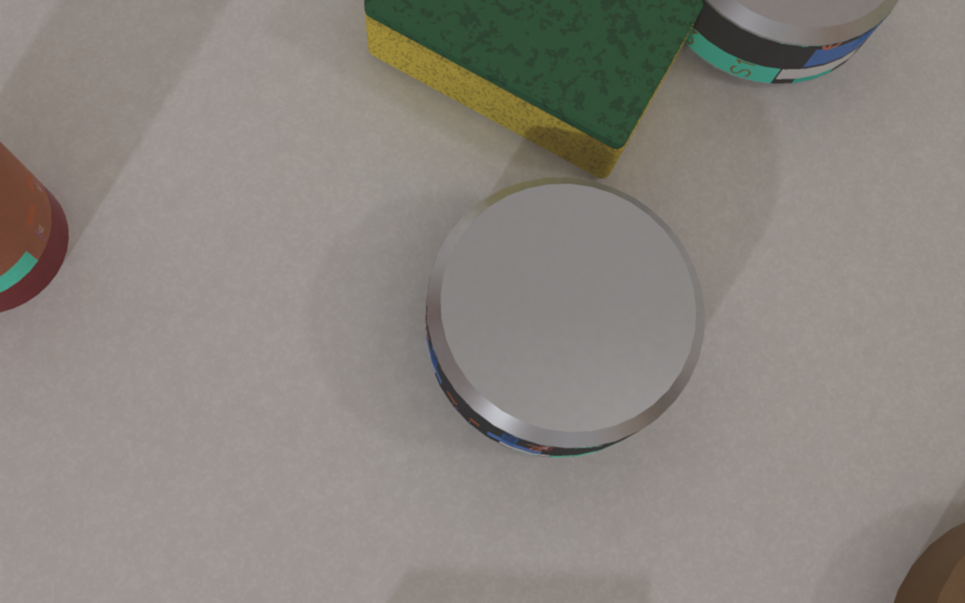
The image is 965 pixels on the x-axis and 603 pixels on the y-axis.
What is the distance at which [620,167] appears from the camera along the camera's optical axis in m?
0.319

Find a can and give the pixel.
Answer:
(562, 316)

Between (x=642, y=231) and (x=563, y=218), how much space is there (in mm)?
25

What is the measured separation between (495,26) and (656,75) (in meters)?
0.055

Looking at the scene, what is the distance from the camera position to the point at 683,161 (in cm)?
32.1

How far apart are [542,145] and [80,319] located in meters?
0.165

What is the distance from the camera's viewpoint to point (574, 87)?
0.956 ft

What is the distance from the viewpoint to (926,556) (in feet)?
0.934

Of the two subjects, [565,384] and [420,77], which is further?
[420,77]

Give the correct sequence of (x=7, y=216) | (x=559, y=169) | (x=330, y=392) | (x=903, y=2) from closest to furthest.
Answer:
1. (x=7, y=216)
2. (x=330, y=392)
3. (x=559, y=169)
4. (x=903, y=2)

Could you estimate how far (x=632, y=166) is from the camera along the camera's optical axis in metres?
0.319

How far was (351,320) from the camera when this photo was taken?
29.6 centimetres

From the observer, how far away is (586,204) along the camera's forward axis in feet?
0.905

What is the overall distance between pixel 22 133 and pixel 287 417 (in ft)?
0.445

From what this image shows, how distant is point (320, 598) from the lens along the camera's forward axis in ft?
0.892

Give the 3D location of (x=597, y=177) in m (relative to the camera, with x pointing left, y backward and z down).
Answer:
(-0.041, -0.315, -0.044)

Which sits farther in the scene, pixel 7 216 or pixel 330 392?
pixel 330 392

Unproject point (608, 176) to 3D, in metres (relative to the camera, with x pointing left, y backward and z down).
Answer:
(-0.045, -0.317, -0.044)
